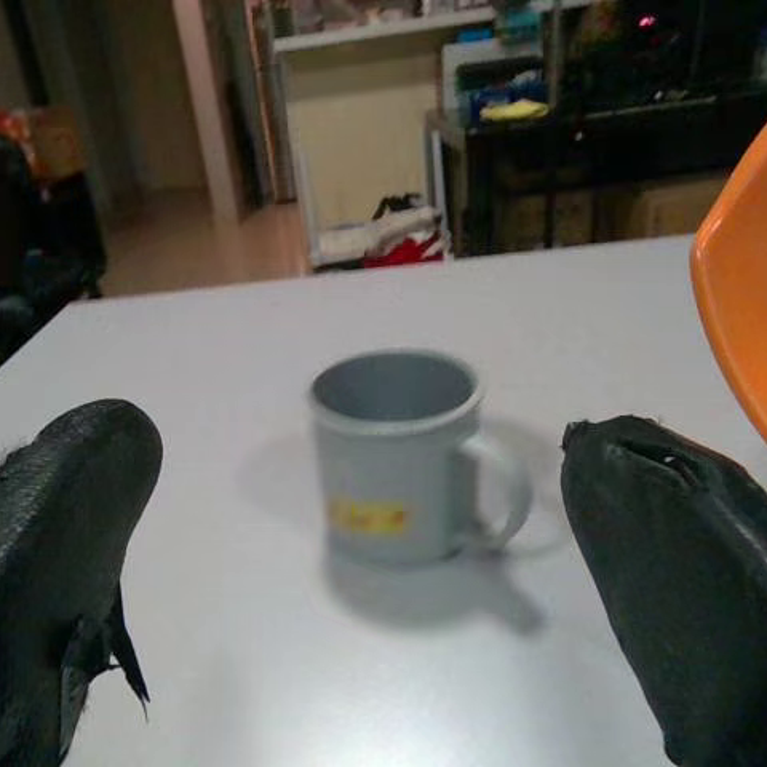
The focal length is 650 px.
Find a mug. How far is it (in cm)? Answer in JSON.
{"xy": [401, 443], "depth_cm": 27.4}
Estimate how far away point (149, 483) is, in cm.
9.7
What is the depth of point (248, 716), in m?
0.248
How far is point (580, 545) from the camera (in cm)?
9.5
